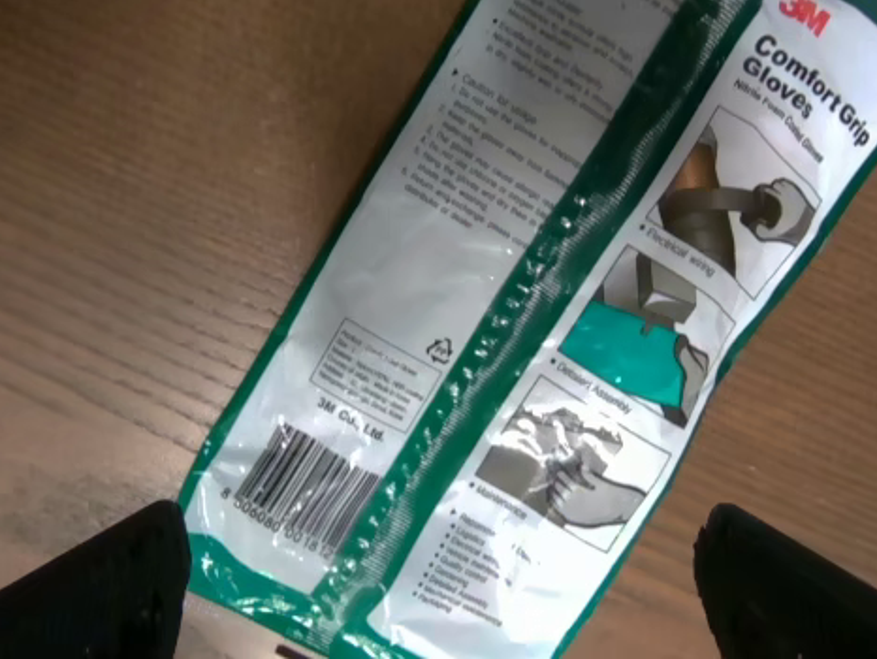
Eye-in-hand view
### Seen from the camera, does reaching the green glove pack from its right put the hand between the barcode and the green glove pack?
no

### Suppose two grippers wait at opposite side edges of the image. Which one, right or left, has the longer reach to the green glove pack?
left

